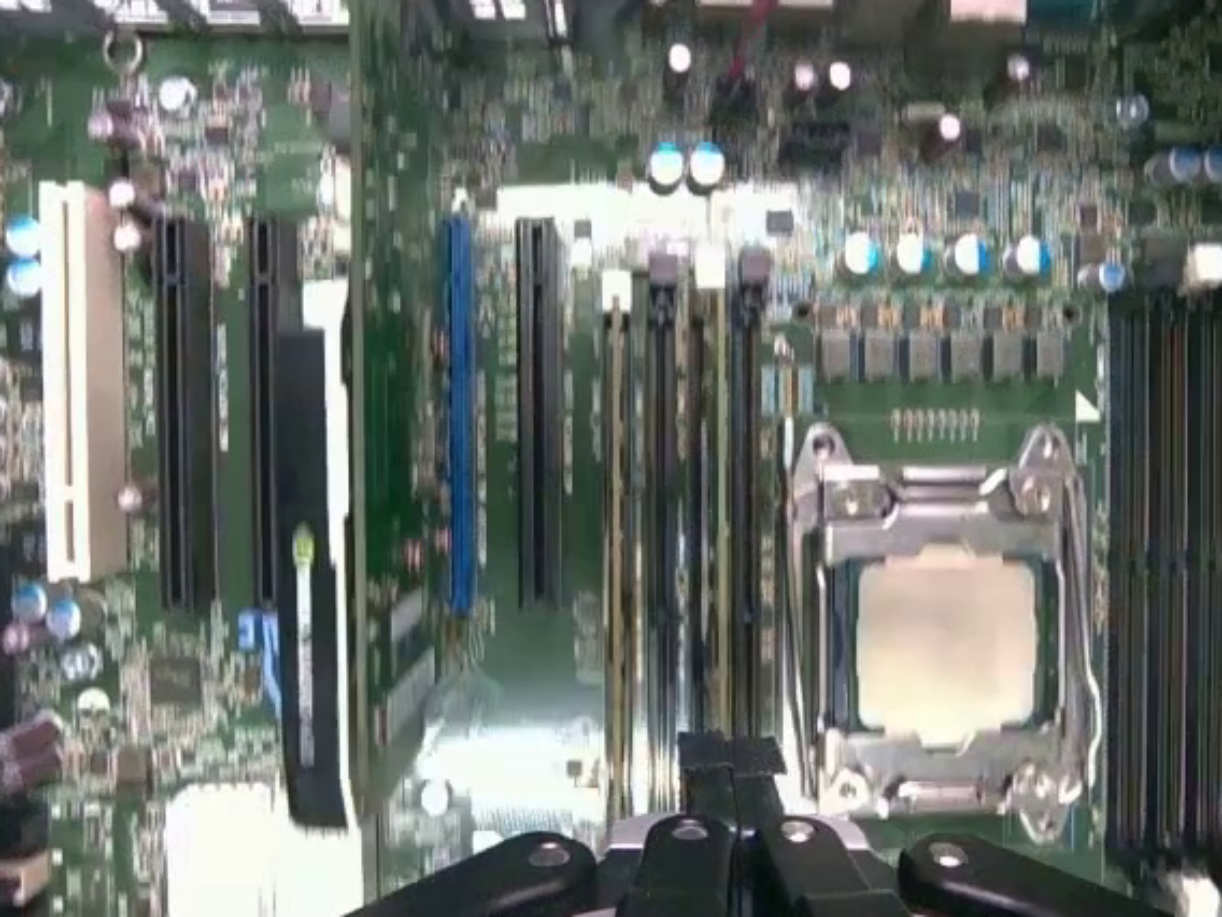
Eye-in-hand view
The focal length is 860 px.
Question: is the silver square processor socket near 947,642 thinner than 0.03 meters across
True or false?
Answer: False

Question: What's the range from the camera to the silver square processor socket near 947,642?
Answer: 20.2 centimeters

